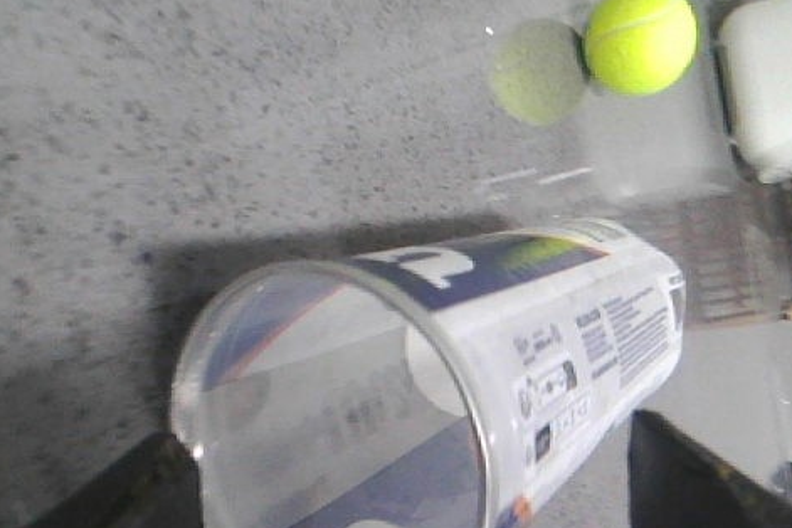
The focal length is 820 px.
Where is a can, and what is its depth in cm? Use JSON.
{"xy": [377, 438], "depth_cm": 23.0}
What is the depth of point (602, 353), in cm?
19.5
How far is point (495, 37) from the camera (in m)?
0.365
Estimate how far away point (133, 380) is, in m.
0.169
